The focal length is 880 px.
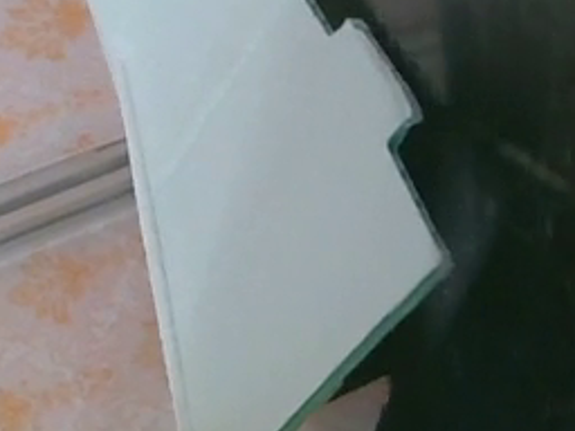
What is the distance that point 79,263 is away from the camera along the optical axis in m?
0.570

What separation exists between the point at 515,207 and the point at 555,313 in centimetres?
1.4

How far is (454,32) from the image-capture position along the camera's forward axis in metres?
0.105

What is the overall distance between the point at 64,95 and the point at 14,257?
12.5cm

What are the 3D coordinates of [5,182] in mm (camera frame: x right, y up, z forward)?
(-184, 21, 559)

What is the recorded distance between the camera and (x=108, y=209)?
1.887ft

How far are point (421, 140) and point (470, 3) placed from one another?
1.29 inches

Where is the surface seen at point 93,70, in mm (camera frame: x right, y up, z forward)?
(-113, 84, 502)

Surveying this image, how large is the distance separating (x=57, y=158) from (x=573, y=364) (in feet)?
1.604

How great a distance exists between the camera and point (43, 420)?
0.523 meters

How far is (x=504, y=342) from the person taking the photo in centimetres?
13.1

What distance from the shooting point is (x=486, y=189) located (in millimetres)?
115

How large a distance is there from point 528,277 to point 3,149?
46.8 centimetres

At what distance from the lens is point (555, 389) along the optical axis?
4.74 inches

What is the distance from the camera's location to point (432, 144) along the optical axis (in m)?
0.126

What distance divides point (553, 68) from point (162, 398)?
471 mm

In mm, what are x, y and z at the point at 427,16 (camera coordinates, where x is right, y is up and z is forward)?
(17, 25, 110)

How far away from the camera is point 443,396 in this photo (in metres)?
0.169
